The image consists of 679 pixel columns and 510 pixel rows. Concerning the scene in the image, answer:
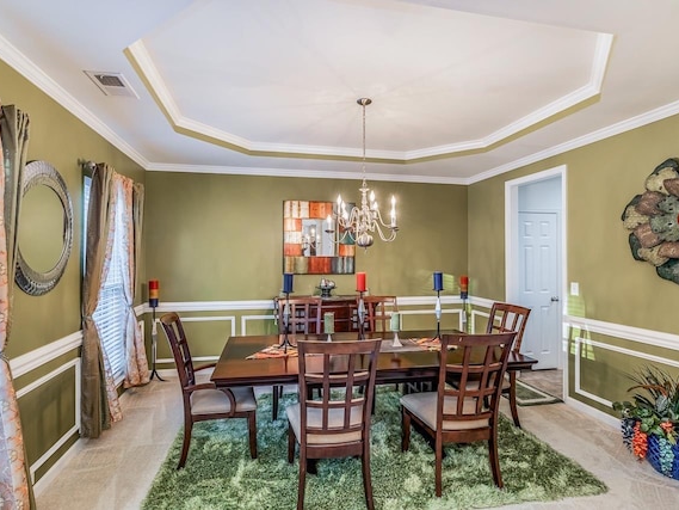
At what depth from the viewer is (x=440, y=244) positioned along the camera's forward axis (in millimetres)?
5456

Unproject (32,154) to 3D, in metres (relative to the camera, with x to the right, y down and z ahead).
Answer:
(-1.82, -0.60, 2.24)

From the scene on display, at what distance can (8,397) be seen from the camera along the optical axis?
178cm

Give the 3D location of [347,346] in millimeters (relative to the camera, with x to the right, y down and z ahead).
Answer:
(41, 466, 1961)

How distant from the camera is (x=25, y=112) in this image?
6.69 ft

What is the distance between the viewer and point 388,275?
5.26 m

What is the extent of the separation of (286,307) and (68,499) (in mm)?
1835

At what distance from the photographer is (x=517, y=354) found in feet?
9.60

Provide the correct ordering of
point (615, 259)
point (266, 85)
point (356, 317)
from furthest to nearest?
1. point (356, 317)
2. point (615, 259)
3. point (266, 85)

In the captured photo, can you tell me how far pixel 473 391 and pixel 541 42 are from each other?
6.69 feet

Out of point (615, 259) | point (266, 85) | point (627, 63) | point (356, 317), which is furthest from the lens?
point (356, 317)

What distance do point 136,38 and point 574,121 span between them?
126 inches

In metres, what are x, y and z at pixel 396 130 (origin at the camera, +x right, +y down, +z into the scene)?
(0.56, -1.22, 3.81)

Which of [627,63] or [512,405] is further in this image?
[512,405]

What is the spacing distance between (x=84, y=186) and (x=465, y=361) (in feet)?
9.93

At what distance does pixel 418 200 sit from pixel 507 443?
3276mm

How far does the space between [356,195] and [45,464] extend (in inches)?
160

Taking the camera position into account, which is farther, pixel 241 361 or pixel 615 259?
pixel 615 259

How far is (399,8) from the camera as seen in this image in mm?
1929

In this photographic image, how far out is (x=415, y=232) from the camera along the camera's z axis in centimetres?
536

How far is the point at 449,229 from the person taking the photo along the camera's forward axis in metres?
5.49

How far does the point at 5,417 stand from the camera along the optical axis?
175 cm

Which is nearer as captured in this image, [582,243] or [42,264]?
[42,264]
